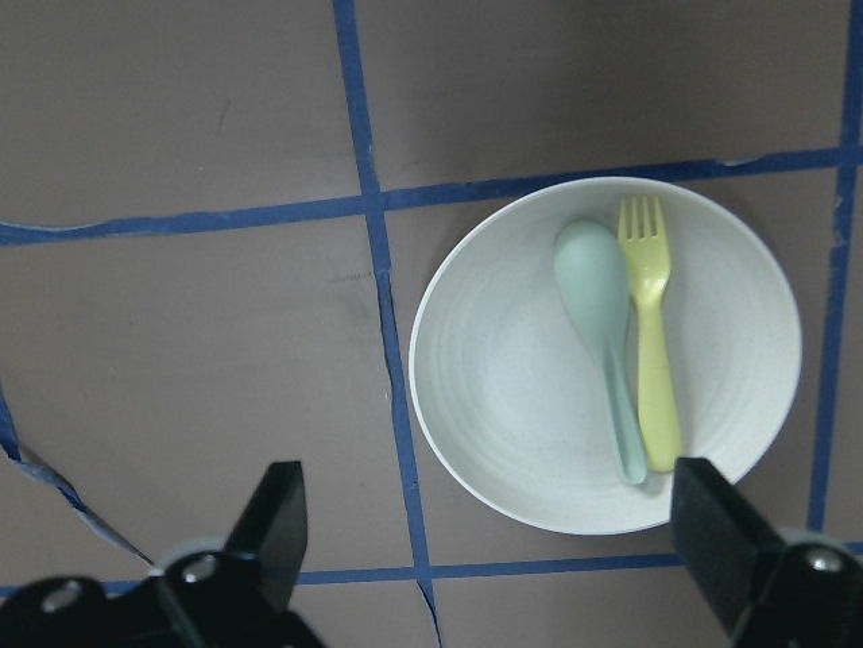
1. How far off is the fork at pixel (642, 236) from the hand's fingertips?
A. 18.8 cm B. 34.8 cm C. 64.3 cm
A. 18.8 cm
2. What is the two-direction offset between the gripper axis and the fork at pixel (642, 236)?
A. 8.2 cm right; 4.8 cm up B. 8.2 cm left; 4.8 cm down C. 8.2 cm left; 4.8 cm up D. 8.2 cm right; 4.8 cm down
A. 8.2 cm right; 4.8 cm up
